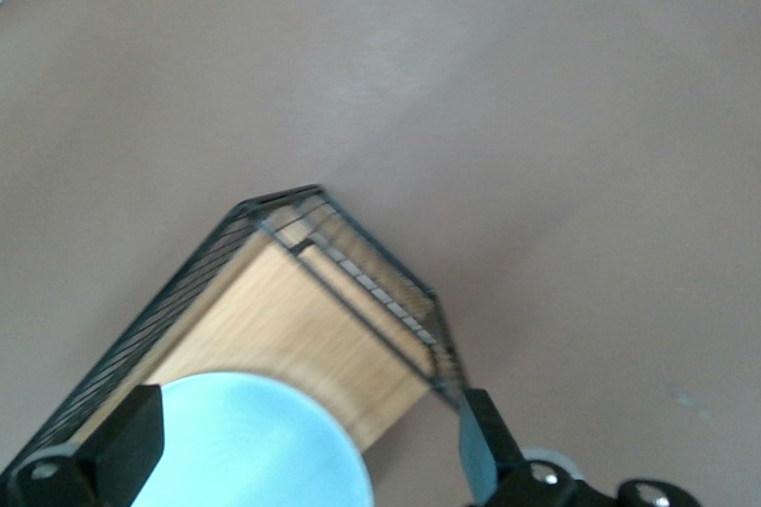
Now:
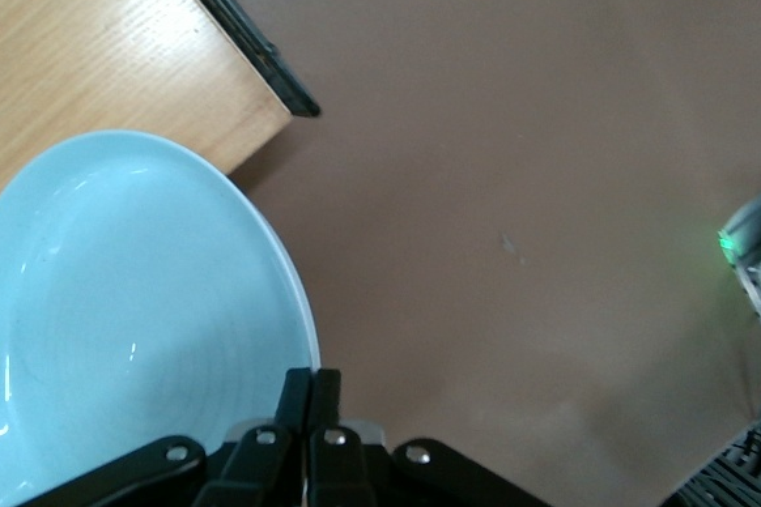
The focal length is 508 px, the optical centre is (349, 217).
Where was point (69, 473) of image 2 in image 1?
out of view
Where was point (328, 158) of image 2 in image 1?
[487, 333]
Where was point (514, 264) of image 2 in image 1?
[698, 419]
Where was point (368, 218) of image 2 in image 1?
[531, 384]
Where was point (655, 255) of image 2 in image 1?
out of view
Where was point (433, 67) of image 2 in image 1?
[579, 238]
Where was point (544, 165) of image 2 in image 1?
[716, 315]
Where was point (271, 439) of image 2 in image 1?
on the gripper
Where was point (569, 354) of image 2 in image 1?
out of view
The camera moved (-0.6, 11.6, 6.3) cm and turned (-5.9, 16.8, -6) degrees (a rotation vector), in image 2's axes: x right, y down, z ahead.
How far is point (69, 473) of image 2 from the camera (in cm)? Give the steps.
Same point in image 1: out of view, so can't triangulate
Depth by eye ≈ 20.4 cm
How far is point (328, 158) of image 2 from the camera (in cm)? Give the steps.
Same point in image 1: (487, 333)
Lens distortion: small
Corrected for the turn = (487, 333) rotated by (5.9, -16.8, 6) degrees = (324, 281)
Shift in y = 281 − 158 = 123 px
Pixels from centre = 281 − 217 = 64 px
Depth = (focal length × move down − pixels from centre × move ahead) / shift = (508 × 11.6 − 64 × 6.3) / 123 = (5892.8 − 403.2) / 123 = 5489.6 / 123 = 44.6 cm
